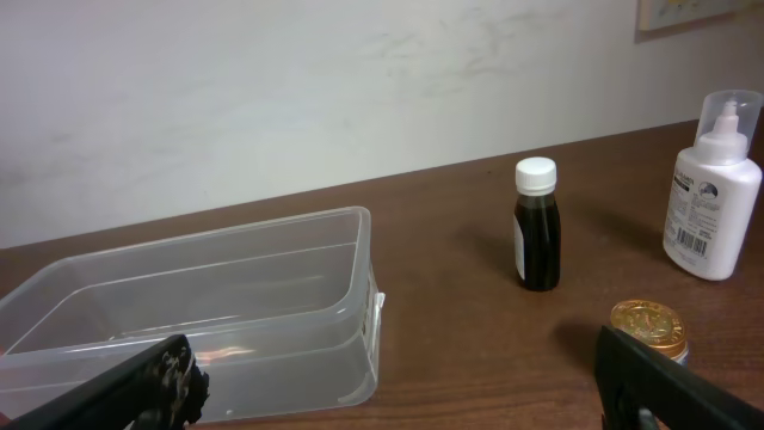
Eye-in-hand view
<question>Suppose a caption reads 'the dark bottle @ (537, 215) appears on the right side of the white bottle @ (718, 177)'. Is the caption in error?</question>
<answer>yes</answer>
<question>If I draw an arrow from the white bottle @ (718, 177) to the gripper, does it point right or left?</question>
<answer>left</answer>
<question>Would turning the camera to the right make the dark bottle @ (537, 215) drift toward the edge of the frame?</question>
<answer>no</answer>
